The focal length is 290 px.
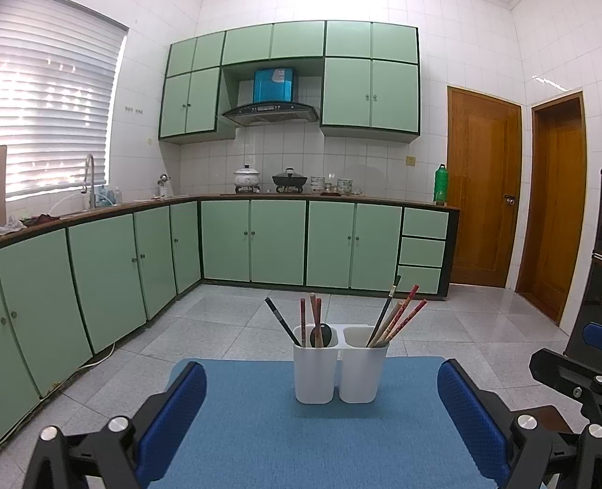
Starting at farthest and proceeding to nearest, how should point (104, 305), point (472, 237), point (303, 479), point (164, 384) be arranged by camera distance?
1. point (472, 237)
2. point (104, 305)
3. point (164, 384)
4. point (303, 479)

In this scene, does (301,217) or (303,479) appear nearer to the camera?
(303,479)

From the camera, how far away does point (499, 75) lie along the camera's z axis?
207.0 cm

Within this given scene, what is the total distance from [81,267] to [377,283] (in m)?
2.039

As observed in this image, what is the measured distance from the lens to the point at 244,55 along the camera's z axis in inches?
82.70

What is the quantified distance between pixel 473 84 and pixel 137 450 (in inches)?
126.79

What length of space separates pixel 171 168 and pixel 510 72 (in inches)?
145.62

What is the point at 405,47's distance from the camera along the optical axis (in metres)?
1.861

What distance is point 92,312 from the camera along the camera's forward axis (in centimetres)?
117.9

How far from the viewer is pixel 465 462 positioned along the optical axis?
27.1cm

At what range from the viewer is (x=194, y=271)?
2.316 m

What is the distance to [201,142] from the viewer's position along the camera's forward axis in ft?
8.955

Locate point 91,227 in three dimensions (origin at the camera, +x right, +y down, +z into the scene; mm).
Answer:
(-1073, -125, 1184)

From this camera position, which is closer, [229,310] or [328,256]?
[229,310]

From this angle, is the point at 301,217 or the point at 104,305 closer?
the point at 104,305

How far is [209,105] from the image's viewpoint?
2249mm

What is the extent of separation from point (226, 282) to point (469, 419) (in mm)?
2495

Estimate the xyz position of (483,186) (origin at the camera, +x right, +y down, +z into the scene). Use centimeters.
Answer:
(175.5, -62.8, 236.3)

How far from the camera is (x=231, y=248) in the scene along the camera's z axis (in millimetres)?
2370

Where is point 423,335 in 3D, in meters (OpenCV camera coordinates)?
(0.768, 0.556, 1.613)

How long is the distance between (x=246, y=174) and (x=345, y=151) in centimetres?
91.4

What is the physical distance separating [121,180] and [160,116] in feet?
2.590

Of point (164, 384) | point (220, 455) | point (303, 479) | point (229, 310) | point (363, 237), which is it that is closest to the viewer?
point (303, 479)
